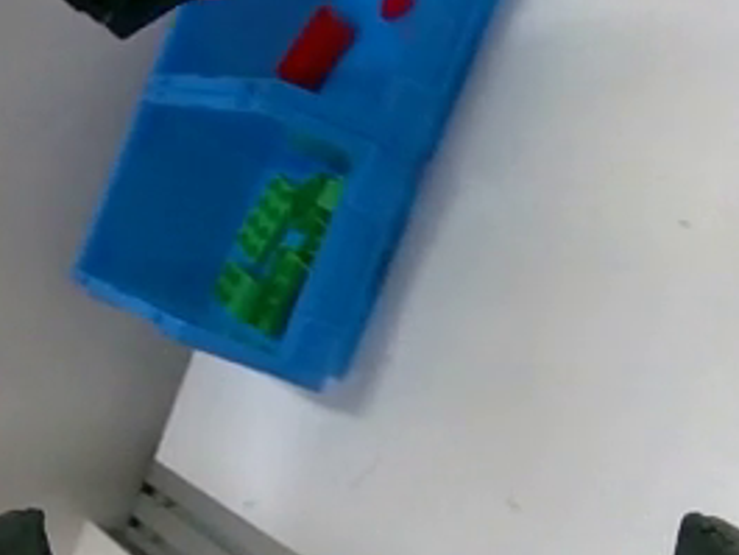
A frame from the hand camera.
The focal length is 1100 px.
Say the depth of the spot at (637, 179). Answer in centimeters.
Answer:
55.4 centimeters
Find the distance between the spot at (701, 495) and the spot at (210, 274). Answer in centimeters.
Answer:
48.8 centimeters
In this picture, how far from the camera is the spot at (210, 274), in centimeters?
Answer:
85.6 centimeters
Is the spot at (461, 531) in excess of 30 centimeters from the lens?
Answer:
yes
